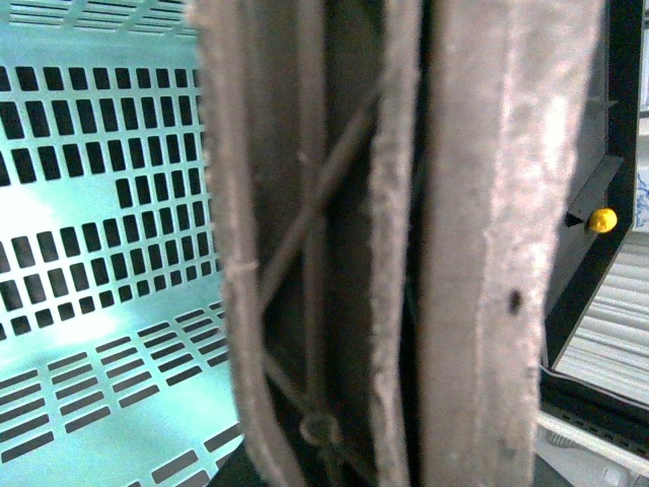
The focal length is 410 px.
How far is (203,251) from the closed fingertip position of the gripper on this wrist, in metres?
0.27

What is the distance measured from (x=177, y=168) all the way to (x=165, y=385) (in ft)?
0.53

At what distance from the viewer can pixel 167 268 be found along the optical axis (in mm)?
329

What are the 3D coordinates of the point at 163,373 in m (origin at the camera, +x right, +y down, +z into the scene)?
(-0.111, 0.087, 0.278)

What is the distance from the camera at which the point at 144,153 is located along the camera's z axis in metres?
0.29

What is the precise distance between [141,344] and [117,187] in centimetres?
11.9

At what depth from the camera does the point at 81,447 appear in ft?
0.74

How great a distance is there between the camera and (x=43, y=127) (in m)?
0.25

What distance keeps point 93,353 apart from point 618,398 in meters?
0.94

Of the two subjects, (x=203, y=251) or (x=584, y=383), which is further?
(x=584, y=383)

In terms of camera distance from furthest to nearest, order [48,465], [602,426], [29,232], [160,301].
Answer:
1. [602,426]
2. [160,301]
3. [29,232]
4. [48,465]

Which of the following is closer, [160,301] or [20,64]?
[20,64]

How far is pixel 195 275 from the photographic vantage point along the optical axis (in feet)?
1.13

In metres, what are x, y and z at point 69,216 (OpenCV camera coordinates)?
(-0.175, -0.022, 0.276)

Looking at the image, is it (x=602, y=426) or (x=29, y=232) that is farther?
(x=602, y=426)

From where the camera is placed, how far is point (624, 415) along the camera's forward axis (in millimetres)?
782

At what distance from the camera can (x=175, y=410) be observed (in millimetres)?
249

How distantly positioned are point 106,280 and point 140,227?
0.05 m

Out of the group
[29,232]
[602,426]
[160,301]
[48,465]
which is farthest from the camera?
[602,426]

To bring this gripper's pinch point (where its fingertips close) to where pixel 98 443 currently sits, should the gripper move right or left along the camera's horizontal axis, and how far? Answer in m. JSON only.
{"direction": "left", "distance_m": 0.138}

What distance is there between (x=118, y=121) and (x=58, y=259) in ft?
0.34

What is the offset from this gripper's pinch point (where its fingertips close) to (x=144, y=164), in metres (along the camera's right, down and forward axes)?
(-0.141, -0.083, 0.195)

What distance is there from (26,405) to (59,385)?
0.066 ft

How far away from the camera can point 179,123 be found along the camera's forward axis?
12.05 inches

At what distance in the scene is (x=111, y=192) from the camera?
0.941 feet

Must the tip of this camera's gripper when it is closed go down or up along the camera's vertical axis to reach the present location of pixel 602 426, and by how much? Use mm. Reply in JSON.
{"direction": "down", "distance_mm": 332}

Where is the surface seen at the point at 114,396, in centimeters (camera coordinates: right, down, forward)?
(-13.7, 9.6, 26.2)
